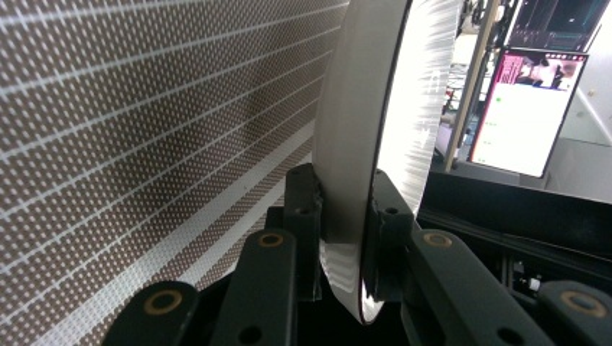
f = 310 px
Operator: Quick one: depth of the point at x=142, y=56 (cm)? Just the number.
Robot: 9.0
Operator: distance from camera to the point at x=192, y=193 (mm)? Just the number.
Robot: 124
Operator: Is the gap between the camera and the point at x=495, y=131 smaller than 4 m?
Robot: Yes.
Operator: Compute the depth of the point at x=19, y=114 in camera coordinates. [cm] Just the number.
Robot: 6.9
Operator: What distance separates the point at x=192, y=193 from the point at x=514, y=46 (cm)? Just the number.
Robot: 193.3
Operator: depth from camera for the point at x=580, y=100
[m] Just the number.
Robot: 3.796
